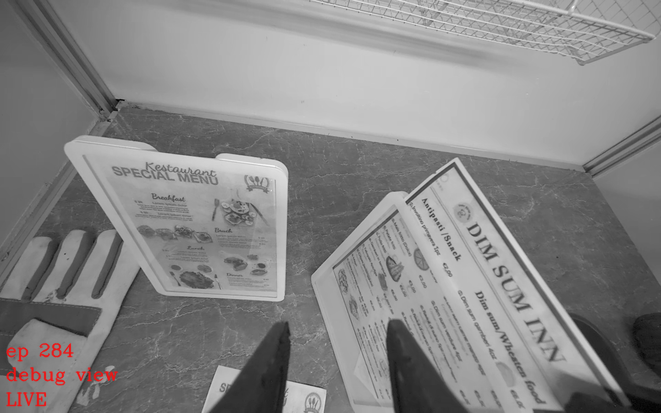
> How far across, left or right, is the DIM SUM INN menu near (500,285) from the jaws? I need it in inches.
It's 4.0 in right.
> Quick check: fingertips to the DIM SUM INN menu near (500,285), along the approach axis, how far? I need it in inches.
Roughly 1.7 in ahead of the tips.
